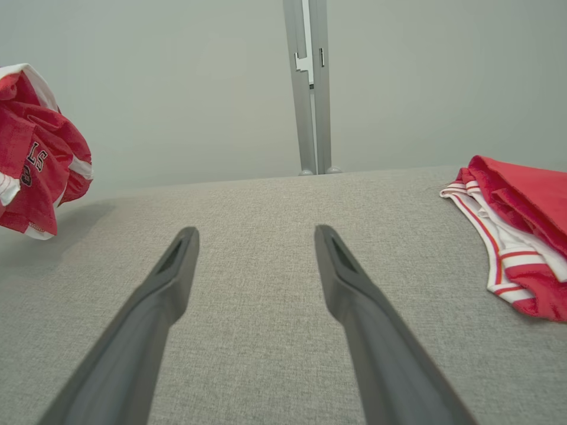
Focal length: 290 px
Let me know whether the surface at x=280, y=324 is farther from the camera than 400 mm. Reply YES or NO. NO
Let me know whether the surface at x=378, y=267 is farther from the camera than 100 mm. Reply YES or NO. YES
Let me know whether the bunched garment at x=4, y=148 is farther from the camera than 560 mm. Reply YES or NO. NO
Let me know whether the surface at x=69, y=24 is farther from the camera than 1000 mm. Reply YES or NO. NO
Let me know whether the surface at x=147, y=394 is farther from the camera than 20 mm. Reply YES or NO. YES
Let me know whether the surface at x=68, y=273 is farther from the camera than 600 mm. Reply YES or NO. NO
